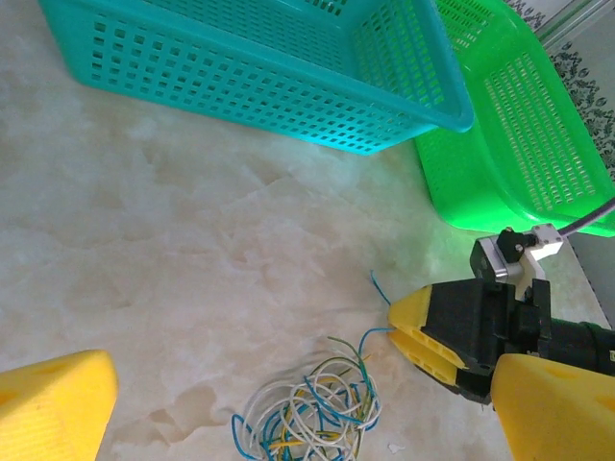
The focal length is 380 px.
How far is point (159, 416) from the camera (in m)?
0.22
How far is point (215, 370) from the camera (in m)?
0.24
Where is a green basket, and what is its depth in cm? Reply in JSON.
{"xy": [526, 168], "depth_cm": 53.7}
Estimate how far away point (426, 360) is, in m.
0.29
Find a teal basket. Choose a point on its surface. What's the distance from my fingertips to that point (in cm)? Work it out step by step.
Where the fingertips would meet: at (304, 371), depth ~ 9.4 cm
Teal basket: at (381, 77), depth ~ 41.5 cm
Forward = object depth - fingertip depth = 41.5 - 9.4 = 32.1 cm
Right of the fingertips ~ 8.7 cm
Down from the fingertips ~ -20.7 cm
Total distance = sqrt(forward**2 + right**2 + down**2) = sqrt(32.1**2 + 8.7**2 + (-20.7)**2) = 39.2 cm
